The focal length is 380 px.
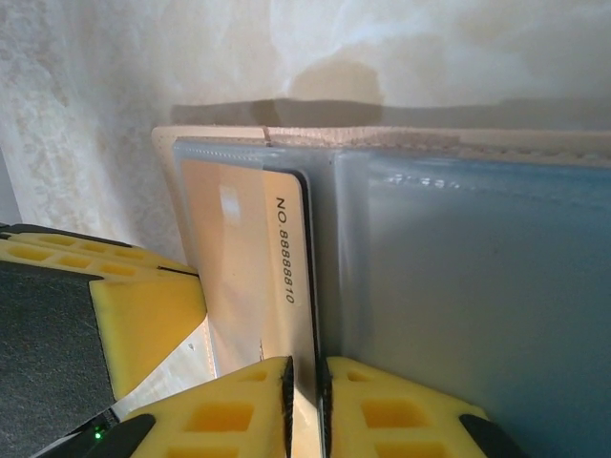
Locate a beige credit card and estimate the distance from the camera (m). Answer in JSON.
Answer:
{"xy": [286, 258], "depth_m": 0.087}

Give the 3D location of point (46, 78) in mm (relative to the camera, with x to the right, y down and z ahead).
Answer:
(-160, -95, 229)

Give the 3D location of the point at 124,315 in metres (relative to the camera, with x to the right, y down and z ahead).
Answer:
(-0.050, 0.023, 0.102)

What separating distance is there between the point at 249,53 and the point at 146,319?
7.9 cm

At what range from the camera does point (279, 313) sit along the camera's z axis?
9.7cm

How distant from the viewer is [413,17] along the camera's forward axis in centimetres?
6.2

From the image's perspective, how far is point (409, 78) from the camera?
65mm

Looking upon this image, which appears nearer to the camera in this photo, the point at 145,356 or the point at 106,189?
the point at 145,356

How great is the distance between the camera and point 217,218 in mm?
110

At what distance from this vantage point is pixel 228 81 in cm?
10.1

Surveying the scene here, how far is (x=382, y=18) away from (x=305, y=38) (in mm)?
19

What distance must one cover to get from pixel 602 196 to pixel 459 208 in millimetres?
18

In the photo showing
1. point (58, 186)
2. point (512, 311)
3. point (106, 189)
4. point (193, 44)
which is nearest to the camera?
point (512, 311)

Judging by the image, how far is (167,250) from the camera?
0.162 m

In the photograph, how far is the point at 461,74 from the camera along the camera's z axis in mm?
59

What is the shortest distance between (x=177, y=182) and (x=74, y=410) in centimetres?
7.4

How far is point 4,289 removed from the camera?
0.298ft

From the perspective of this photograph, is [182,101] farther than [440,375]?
Yes
